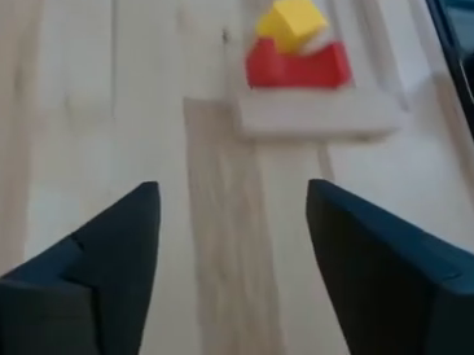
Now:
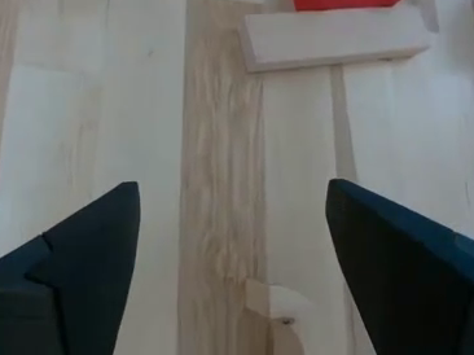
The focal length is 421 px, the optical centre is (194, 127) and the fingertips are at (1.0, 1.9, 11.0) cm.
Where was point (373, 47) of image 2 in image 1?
[351, 121]
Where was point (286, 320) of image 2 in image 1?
out of view
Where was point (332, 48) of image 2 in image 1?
[314, 120]
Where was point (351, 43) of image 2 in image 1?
[332, 117]
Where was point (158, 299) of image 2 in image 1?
out of view
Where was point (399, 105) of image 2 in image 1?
[382, 177]
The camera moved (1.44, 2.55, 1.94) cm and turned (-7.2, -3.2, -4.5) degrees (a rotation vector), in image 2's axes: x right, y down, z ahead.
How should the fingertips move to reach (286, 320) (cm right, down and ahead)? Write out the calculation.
In image 1: out of view, so can't triangulate
Estimated depth ≈ 18.1 cm
Right of the camera = (x − centre x) × depth ÷ focal length = (286 − 194) × 18.1 ÷ 421 = 4.0 cm
Down from the camera = (y − centre y) × depth ÷ focal length = (320 − 127) × 18.1 ÷ 421 = 8.3 cm
From the fingertips = (right, down, depth) − fingertips = (4.0, 8.3, 18.1) − (1.0, 1.9, 11.0) = (3.0, 6.4, 7.1) cm
Would closing now pinch that exact spot? no
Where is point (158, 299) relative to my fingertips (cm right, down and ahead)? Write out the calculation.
In image 1: out of view, so can't triangulate
Estimated depth ≈ 19.9 cm
Right of the camera = (x − centre x) × depth ÷ focal length = (158 − 194) × 19.9 ÷ 421 = -1.7 cm
Down from the camera = (y − centre y) × depth ÷ focal length = (299 − 127) × 19.9 ÷ 421 = 8.1 cm
From the fingertips = (right, down, depth) − fingertips = (-1.7, 8.1, 19.9) − (1.0, 1.9, 11.0) = (-2.7, 6.2, 8.9) cm
Would closing now pinch that exact spot? no
